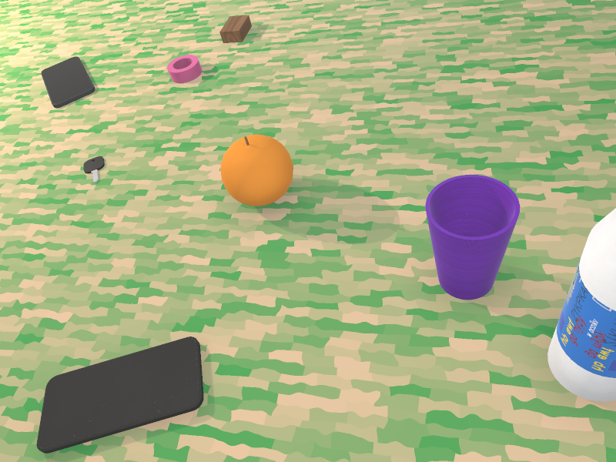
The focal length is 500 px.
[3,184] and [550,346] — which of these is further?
[3,184]

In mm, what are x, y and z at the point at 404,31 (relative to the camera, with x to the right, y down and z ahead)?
(147, -303, 754)

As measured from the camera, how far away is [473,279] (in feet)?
1.326

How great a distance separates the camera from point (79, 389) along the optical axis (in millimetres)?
440

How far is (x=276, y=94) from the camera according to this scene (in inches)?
27.86

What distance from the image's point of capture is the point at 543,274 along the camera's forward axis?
0.437m

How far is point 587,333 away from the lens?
1.028 feet

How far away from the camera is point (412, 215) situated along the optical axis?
1.675 feet

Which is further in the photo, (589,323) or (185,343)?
(185,343)

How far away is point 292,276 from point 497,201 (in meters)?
0.202

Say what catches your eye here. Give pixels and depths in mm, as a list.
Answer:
- key [94,166]: 670 mm
- cup [472,217]: 427 mm
- phone [67,82]: 840 mm

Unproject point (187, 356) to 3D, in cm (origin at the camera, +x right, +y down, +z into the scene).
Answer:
(-10.7, 11.1, 44.1)

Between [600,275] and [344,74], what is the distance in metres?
0.511

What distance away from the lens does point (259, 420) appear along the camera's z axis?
0.399 m

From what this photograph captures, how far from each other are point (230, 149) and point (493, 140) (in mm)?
295

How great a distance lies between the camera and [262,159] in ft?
1.672

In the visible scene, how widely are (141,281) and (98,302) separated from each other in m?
0.047

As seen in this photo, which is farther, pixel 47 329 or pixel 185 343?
pixel 47 329
